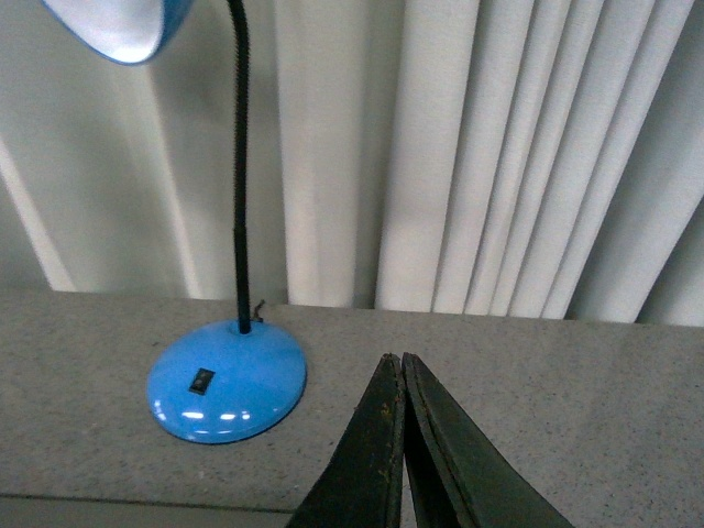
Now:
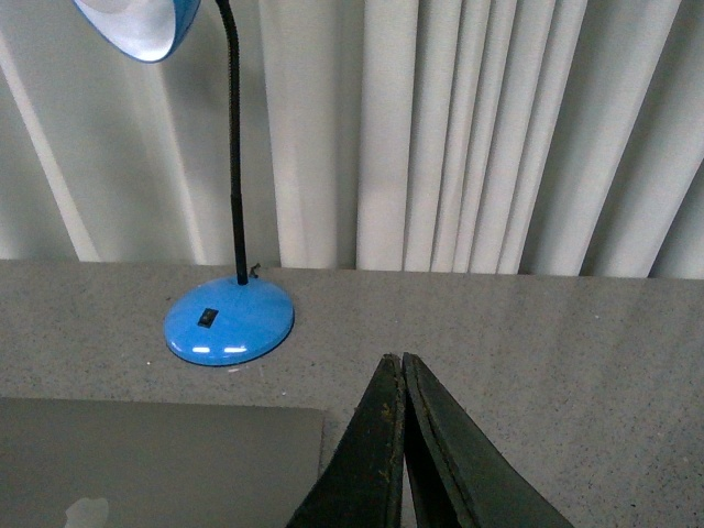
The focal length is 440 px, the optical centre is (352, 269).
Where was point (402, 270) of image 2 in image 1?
[430, 311]
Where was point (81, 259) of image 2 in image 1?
[53, 287]
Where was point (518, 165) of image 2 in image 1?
[582, 197]
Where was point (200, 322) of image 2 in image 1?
[192, 387]
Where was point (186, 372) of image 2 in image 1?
[173, 452]
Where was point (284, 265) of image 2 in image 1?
[293, 302]
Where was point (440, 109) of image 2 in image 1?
[495, 129]
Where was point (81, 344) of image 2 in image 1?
[43, 408]
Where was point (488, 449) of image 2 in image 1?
on the gripper
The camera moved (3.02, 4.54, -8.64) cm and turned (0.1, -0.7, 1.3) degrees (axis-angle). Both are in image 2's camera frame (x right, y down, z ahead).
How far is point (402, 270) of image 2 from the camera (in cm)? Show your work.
Match in image 1: (430, 311)
Lens distortion: small
With the camera's turn undone = (430, 311) rotated by (-0.1, 0.7, -1.3) degrees = (437, 310)
Parallax in y = 310 - 270 = 40 px
Pixels from centre = 310 - 269 = 41 px
Depth = (focal length * move down - pixels from centre * move ahead) / parallax = (440 * 4.54 - 41 * (-8.64)) / 40 = (1997.6 - (-354.24)) / 40 = 2351.84 / 40 = 58.8 cm
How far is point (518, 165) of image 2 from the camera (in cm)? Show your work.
Match in image 1: (582, 197)
Lens distortion: small
With the camera's turn undone = (582, 197) rotated by (-0.1, 0.7, -1.3) degrees = (587, 192)
Parallax in x = 587 - 518 = 69 px
Pixels from centre = 587 - 352 = 235 px
Depth = (focal length * move right - pixels from centre * move ahead) / parallax = (440 * 3.02 - 235 * (-8.64)) / 69 = (1328.8 - (-2030.4)) / 69 = 3359.2 / 69 = 48.7 cm
